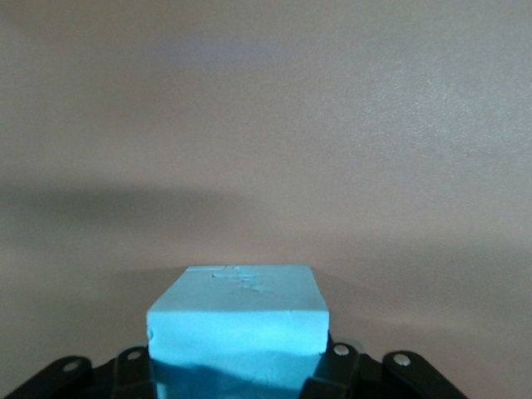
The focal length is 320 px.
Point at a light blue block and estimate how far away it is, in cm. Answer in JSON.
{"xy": [244, 324], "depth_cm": 10.5}
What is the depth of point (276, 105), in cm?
15.5
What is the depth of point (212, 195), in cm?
16.1
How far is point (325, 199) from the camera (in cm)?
15.9
